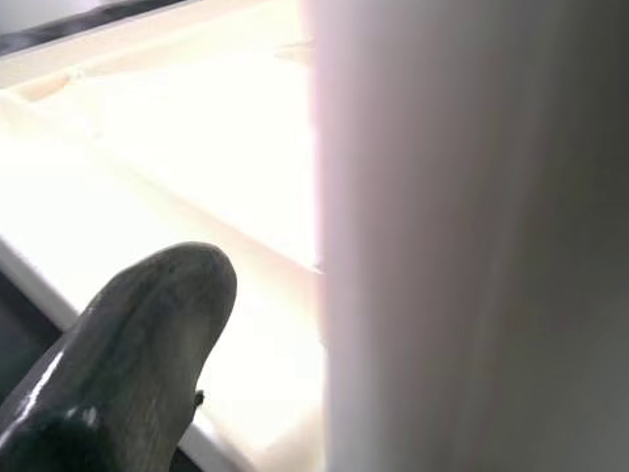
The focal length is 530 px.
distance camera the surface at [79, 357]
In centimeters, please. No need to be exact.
about 6 centimeters
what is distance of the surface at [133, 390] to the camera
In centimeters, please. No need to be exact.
about 7 centimeters
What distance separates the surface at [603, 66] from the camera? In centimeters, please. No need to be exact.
about 4 centimeters
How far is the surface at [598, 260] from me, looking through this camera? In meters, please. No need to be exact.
about 0.06 meters
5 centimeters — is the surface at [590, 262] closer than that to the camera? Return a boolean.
false
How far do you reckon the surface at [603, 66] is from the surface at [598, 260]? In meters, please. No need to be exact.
about 0.03 meters
